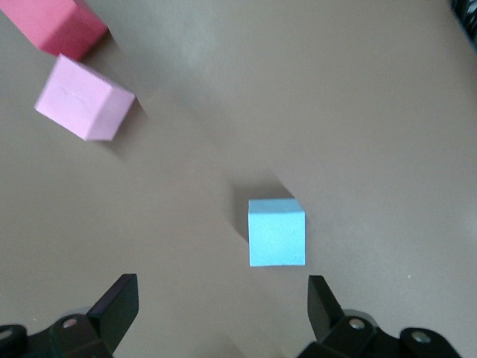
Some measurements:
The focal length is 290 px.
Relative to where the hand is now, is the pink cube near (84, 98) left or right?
left
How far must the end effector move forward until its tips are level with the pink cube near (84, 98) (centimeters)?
13.9
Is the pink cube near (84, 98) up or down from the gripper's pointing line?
up
